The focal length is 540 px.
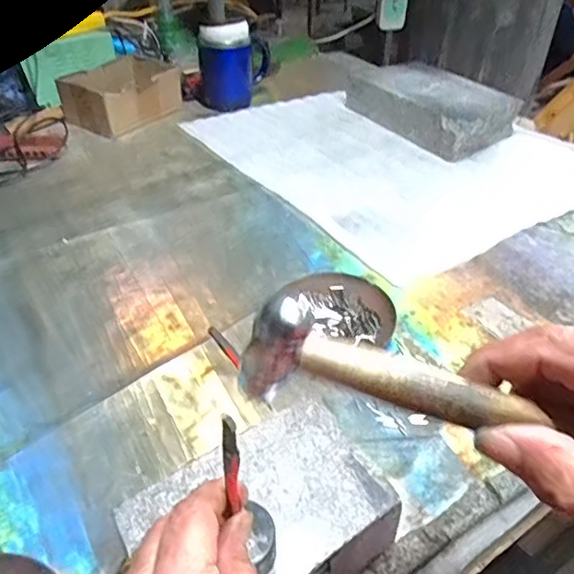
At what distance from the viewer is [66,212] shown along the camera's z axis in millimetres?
662

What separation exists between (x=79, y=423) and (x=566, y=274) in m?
0.501

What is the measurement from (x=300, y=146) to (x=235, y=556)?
2.196ft

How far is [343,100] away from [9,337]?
0.668 metres

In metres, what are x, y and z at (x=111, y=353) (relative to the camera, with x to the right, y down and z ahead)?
(-0.157, 0.060, 0.487)

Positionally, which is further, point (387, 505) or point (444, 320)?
point (444, 320)

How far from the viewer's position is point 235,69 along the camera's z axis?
883 mm

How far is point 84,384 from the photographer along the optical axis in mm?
460

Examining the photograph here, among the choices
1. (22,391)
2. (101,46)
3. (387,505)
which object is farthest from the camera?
(101,46)

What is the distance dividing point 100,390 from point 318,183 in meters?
0.399

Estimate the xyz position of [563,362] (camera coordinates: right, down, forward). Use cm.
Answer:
(8.7, 2.4, 17.1)

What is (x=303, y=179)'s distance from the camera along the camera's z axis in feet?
2.397

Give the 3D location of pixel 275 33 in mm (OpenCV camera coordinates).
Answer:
(-24, -524, 1124)

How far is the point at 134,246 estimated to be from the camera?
2.013 ft

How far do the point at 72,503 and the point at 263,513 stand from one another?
0.166 meters

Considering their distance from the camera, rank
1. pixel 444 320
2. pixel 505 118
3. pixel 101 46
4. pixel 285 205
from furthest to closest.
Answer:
1. pixel 101 46
2. pixel 505 118
3. pixel 285 205
4. pixel 444 320

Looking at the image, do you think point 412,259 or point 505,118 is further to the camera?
point 505,118

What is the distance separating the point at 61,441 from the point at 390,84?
0.710 m

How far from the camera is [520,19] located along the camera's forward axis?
158.8cm

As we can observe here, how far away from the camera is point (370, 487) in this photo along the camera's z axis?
324 millimetres

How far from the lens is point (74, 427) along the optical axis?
427 millimetres

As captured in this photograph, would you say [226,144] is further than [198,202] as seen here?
Yes

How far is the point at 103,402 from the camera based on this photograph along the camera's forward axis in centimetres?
44.4
